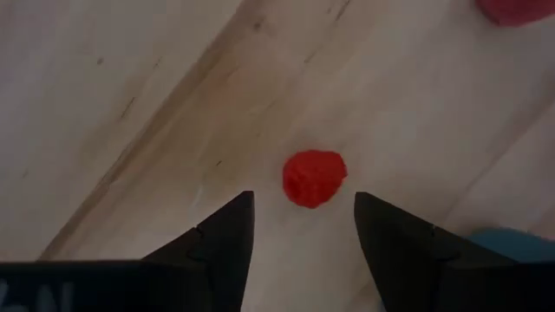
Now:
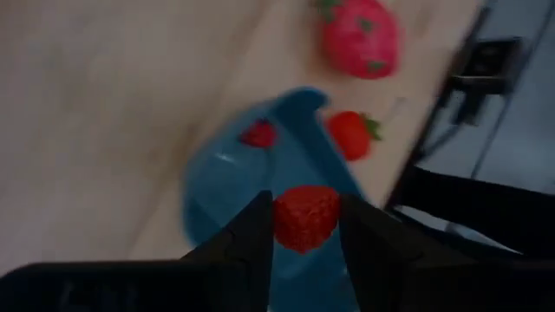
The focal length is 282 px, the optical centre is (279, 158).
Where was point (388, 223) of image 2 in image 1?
on the gripper
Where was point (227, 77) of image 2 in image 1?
[464, 190]
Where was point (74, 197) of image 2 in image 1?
[269, 299]
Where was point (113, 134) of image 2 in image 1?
[325, 241]
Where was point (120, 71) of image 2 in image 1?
[354, 175]
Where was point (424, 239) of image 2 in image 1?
on the gripper
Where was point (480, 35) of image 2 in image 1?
out of view
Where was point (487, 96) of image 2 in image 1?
out of view
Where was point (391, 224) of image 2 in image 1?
on the gripper
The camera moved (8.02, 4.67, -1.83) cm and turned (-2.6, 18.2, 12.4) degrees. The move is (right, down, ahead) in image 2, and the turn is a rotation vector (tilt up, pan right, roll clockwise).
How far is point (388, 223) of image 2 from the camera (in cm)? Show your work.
Same point in image 1: it moves with the camera, so can't triangulate
Estimated depth ≈ 7.7 cm
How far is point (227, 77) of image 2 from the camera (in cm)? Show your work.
Same point in image 1: (464, 190)
Lens distortion: small
With the camera's turn undone = (464, 190) rotated by (2.6, -18.2, -12.4) degrees = (356, 148)
Disparity in x = 356 − 227 = 129 px
Pixels from centre = 356 − 279 = 77 px
Depth = (focal length × move right − pixels from centre × move ahead) / disparity = (282 × 8.02 − 77 × (-1.83)) / 129 = (2261.64 − (-140.91)) / 129 = 2402.55 / 129 = 18.6 cm
